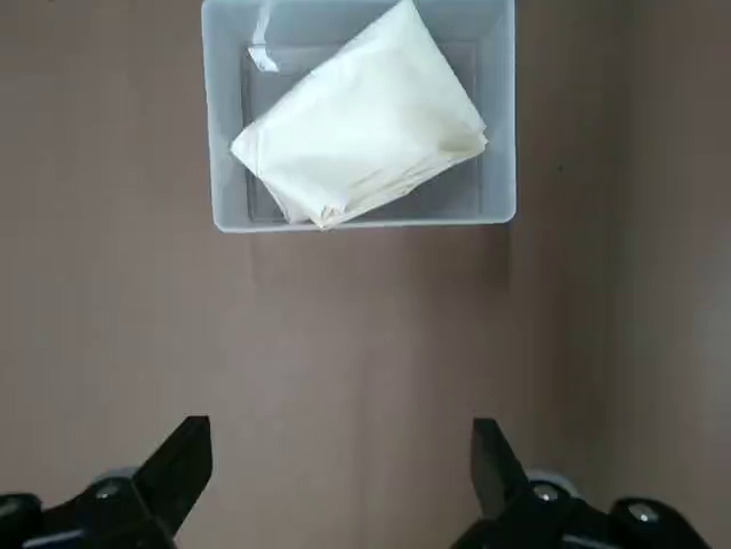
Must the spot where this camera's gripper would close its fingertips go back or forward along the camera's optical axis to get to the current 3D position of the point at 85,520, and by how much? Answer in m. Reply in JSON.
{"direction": "back", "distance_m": 0.068}

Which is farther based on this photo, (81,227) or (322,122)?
(81,227)

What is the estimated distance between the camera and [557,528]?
0.09 meters

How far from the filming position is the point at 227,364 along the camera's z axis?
0.59 m

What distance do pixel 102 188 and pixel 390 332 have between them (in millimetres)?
417

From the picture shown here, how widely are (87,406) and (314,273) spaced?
1.178 ft

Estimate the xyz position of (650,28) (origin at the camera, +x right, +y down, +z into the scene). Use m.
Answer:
(0.355, -0.317, 0.551)

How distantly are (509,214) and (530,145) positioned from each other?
0.481ft

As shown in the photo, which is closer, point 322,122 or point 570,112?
point 322,122

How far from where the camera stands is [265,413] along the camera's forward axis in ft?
1.96

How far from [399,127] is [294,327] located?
0.932 feet

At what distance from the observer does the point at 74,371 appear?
23.23 inches

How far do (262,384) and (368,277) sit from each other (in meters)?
0.20

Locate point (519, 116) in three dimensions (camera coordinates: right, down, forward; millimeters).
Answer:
(193, -210, 562)

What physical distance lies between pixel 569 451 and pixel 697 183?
390mm

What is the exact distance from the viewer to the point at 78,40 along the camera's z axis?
0.55m

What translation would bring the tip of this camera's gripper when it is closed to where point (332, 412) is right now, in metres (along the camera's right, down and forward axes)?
(-0.038, 0.127, 0.443)

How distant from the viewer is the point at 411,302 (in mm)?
585

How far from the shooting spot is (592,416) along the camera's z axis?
1.952 feet

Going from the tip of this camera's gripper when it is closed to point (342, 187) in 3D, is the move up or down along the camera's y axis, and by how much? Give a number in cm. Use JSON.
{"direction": "up", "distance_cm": 15.2}

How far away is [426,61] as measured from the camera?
474 millimetres

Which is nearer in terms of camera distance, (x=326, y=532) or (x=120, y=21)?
(x=120, y=21)

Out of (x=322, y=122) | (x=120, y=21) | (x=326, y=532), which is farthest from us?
(x=326, y=532)

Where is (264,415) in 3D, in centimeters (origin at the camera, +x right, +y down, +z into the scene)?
(-13.9, 18.2, 59.9)

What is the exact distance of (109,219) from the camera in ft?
1.87

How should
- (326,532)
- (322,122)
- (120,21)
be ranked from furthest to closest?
(326,532) > (120,21) > (322,122)

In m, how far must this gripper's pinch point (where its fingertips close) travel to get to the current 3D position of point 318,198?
0.35
